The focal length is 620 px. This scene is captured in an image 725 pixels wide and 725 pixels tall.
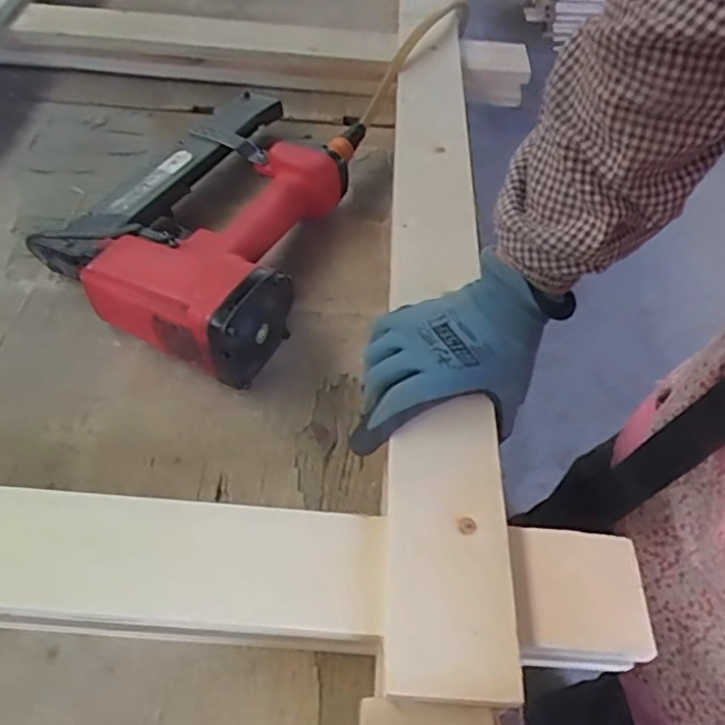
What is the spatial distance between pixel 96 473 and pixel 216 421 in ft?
0.294

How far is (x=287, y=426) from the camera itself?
0.473 m

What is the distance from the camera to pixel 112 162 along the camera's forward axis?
649 mm

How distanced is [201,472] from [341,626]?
161 millimetres

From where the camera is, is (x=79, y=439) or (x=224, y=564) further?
(x=79, y=439)

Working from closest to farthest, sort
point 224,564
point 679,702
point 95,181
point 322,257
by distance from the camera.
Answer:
1. point 224,564
2. point 679,702
3. point 322,257
4. point 95,181

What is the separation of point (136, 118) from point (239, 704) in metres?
0.604

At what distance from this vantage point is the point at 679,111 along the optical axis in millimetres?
299

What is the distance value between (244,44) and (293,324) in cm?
37.7

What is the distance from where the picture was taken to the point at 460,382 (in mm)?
405

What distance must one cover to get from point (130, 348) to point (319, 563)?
24.8cm

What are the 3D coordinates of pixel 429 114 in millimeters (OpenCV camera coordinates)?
(69, -256, 641)

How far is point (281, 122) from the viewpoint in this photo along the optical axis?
0.680 m

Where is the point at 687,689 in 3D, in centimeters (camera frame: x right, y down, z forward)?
(23.1, 23.2, 44.1)

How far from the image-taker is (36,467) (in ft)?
1.410

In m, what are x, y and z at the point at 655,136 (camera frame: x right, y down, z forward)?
(0.146, -0.113, 0.309)

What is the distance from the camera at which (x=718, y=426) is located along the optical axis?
346mm

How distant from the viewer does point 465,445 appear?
1.314 feet

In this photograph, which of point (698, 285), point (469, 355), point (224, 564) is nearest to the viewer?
point (224, 564)

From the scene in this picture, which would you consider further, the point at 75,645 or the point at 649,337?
the point at 649,337

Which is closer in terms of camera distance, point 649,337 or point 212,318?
point 212,318

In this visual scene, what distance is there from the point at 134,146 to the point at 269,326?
13.14 inches

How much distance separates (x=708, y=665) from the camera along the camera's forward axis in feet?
1.390
